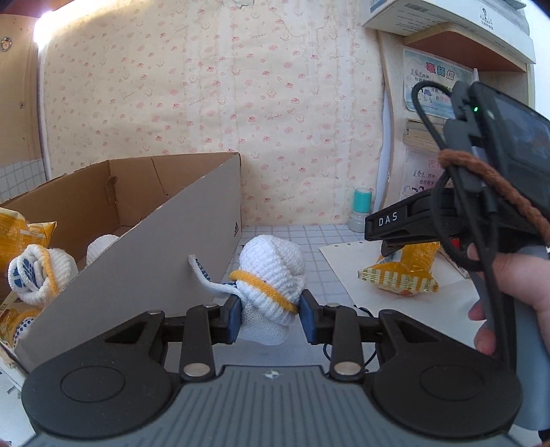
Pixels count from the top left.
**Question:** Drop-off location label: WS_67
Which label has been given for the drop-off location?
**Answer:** It's WS_67.

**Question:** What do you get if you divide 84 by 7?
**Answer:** Dividing 84 by 7 gives 12.

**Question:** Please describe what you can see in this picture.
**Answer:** A black gripper holds a white bundle with a yellow-orange band beside an open box of similar items, while a hand grips a dark handheld device on the right.

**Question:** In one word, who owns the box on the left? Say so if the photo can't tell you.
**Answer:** Unknown

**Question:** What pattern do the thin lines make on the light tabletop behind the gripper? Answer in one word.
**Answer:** Grid

**Question:** Find the depth of the cardboard box at 144,247. (in metres) Just the number.
**Answer:** 0.120

